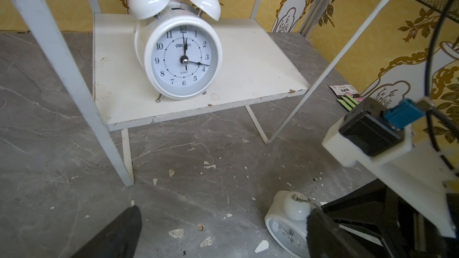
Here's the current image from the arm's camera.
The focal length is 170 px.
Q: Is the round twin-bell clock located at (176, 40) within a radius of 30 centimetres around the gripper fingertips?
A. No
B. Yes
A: B. Yes
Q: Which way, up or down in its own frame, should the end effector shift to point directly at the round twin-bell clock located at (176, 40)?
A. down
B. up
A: B. up
